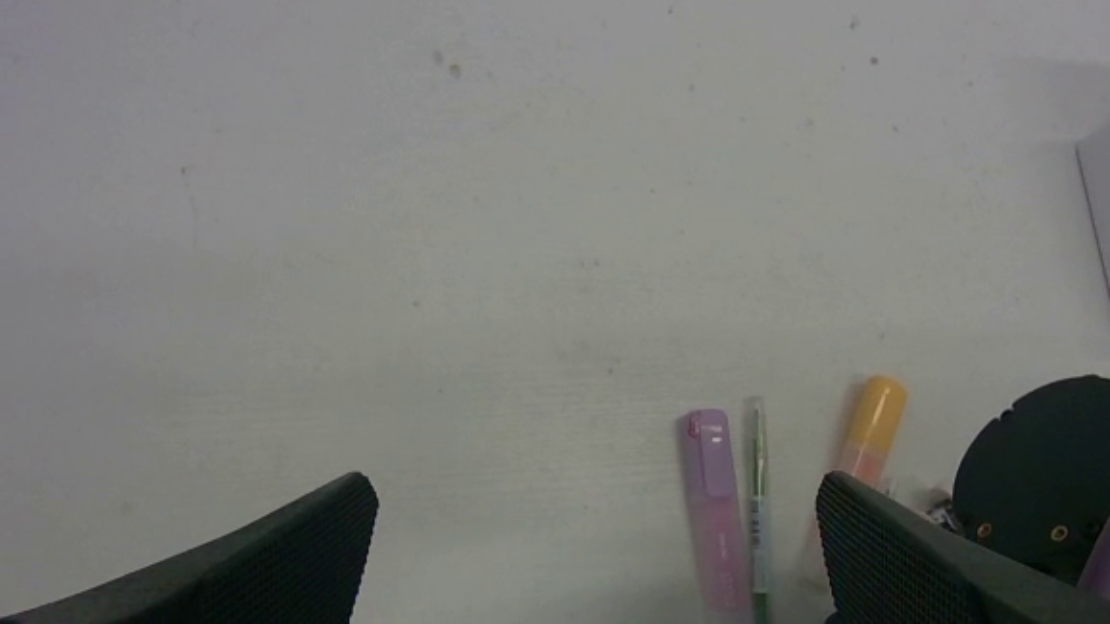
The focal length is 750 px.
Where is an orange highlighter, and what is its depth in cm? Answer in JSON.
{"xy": [868, 432], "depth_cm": 39.5}
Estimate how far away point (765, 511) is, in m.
0.39
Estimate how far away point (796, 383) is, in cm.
40.8
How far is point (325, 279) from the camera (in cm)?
35.7
